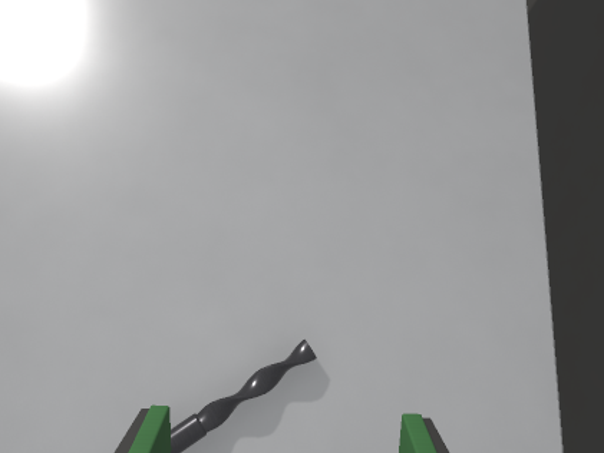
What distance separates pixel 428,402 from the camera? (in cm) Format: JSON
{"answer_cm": 24.1}
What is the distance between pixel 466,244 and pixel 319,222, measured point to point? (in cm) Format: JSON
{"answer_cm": 8.5}
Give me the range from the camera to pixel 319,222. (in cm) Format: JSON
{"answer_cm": 26.6}
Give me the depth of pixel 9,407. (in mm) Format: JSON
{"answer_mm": 219}
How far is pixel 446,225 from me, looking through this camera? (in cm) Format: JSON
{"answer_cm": 27.4}
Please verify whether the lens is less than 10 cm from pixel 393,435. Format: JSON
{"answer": false}
